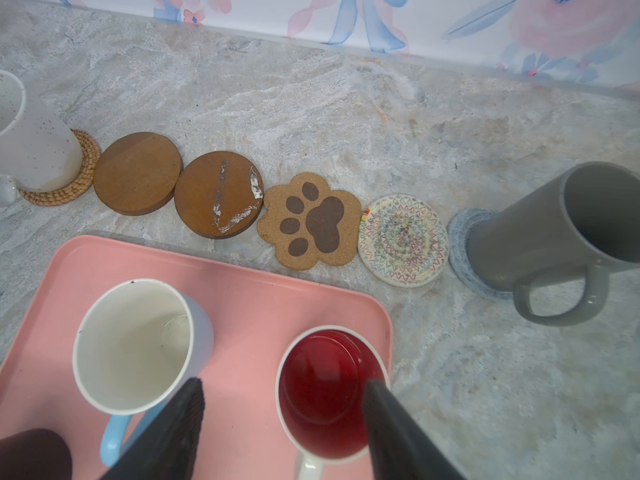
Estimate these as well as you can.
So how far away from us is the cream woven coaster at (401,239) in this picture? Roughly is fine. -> 0.34 m.
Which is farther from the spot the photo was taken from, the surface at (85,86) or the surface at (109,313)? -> The surface at (85,86).
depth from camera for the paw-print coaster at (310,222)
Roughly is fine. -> 0.33 m.
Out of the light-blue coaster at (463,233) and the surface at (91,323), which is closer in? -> The surface at (91,323).
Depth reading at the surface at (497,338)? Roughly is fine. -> 0.32 m.
